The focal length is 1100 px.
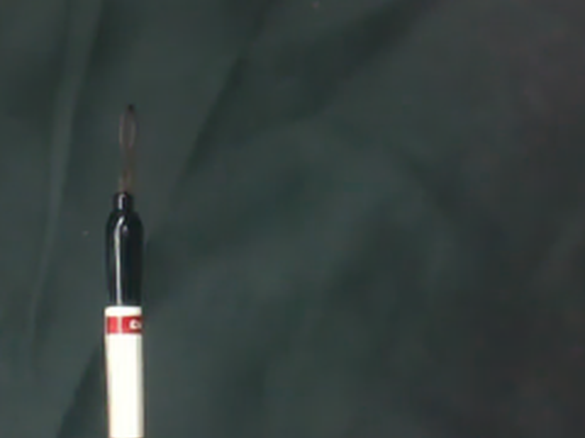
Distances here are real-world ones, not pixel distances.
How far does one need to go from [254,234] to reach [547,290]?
0.112 m

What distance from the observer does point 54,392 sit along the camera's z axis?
41.3cm

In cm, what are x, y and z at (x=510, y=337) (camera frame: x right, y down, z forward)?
(8.1, 4.4, 43.3)

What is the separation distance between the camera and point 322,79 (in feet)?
1.405

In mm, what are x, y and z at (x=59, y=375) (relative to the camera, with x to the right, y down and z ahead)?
(-88, 60, 414)

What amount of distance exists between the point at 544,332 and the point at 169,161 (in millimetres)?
155

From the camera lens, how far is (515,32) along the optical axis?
0.437 m

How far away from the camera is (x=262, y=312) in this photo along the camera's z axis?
16.66 inches

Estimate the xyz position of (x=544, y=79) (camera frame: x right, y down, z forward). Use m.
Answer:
(0.096, -0.054, 0.438)

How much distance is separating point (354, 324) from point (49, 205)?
0.125m

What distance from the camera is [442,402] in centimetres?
43.0

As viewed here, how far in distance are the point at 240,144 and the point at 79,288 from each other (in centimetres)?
8.3

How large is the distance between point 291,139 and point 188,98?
1.68 inches

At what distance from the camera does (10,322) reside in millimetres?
412

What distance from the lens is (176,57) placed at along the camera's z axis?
0.422 metres

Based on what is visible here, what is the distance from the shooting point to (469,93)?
1.426 feet

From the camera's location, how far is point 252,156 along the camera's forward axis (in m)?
0.424

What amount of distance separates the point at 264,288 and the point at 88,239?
7.0 cm
